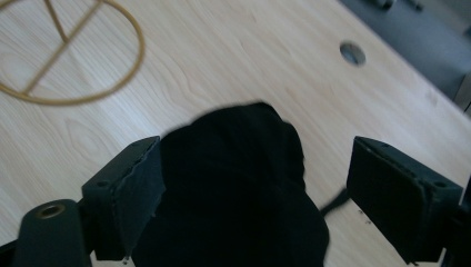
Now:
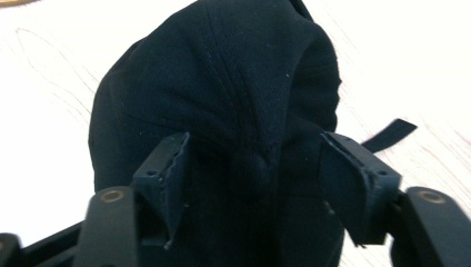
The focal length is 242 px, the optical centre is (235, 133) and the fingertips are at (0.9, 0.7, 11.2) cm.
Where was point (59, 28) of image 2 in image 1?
[101, 120]
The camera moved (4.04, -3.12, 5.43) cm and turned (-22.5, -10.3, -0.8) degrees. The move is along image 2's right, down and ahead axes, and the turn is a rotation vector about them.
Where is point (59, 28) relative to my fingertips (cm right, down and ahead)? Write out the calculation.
Same point in image 1: (101, 120)
Lens distortion: small
With the camera's turn undone = (101, 120) rotated by (22.5, 10.3, 0.8) degrees = (144, 21)
Parallax in x = 144 - 59 = 85 px
Pixels from centre = 144 - 235 = -91 px
Depth = (focal length * move right - pixels from centre * move ahead) / parallax = (242 * 4.04 - (-91) * 5.43) / 85 = (977.68 - (-494.13)) / 85 = 1471.81 / 85 = 17.3 cm
Right of the camera ≈ -12.7 cm
Down from the camera ≈ -7.6 cm
From the fingertips = (right, down, depth) - fingertips = (-12.7, -7.6, 17.3) - (0.9, 0.7, 11.2) = (-13.6, -8.3, 6.1) cm
Between the fingers? no
